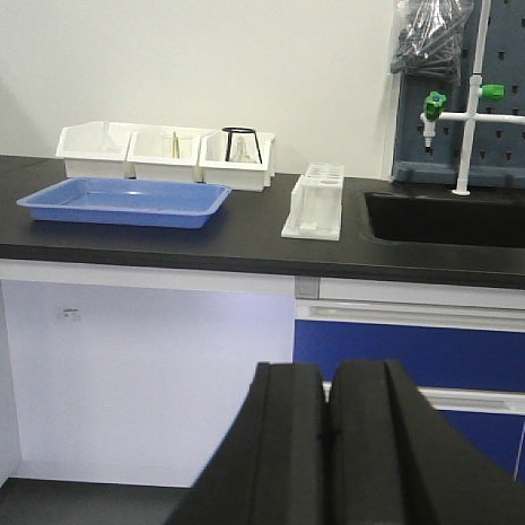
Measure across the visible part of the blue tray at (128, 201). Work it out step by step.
Actual size ≈ 32.6 cm
Edge pixels: (27, 196), (218, 207)
Size in the image = √((218 - 27)² + (207 - 196)²) = 191 px
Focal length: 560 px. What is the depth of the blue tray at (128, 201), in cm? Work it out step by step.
Depth = focal length · actual size / size in the image = 560 · 32.6 / 191 = 95.6 cm
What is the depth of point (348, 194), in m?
1.288
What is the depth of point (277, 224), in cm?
102.2
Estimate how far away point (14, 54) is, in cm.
145.9
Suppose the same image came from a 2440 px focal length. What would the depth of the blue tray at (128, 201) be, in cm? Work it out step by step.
Depth = focal length · actual size / size in the image = 2440 · 32.6 / 191 = 416.5 cm
